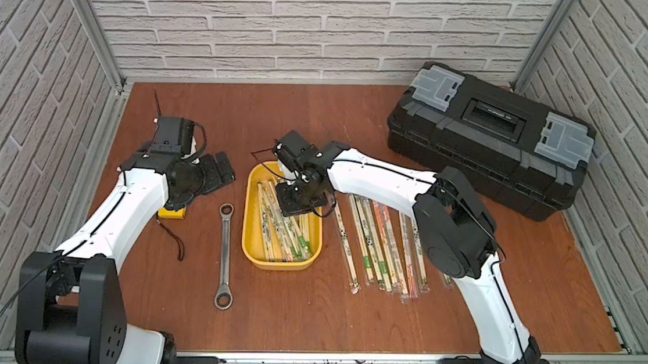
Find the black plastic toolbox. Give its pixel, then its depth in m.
(533, 158), 0.860 m
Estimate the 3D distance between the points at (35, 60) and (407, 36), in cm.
90.0
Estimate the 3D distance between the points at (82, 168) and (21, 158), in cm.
25.5
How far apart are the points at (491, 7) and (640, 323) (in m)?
0.762
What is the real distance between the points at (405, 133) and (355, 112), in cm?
21.1
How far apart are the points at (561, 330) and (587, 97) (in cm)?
51.8
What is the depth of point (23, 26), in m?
0.840
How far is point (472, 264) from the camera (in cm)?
56.3
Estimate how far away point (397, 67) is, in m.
1.238
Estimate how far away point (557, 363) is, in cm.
78.5
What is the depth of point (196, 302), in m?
0.847
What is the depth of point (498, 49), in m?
1.184
